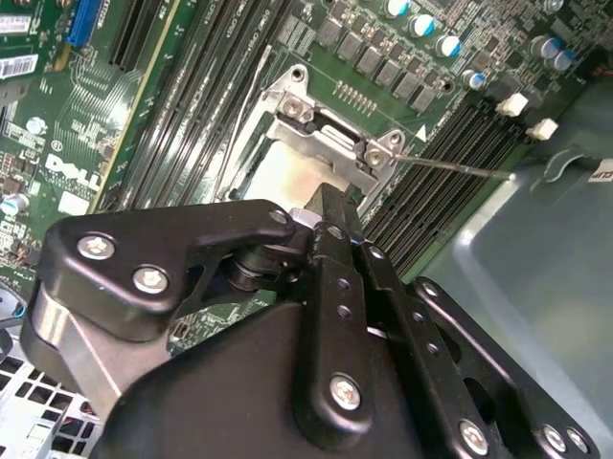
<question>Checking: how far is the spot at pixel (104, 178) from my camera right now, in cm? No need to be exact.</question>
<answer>It's 16 cm away.</answer>
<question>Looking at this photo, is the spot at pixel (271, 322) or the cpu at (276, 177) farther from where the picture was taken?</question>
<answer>The cpu at (276, 177) is further away.</answer>
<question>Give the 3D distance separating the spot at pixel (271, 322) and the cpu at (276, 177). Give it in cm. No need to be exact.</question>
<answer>Around 12 cm.</answer>
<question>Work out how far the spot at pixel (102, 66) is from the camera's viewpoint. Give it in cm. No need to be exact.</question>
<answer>Around 17 cm.</answer>
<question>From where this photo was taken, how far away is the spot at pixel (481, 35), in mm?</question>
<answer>Around 168 mm.</answer>
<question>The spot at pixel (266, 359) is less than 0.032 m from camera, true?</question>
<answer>no</answer>
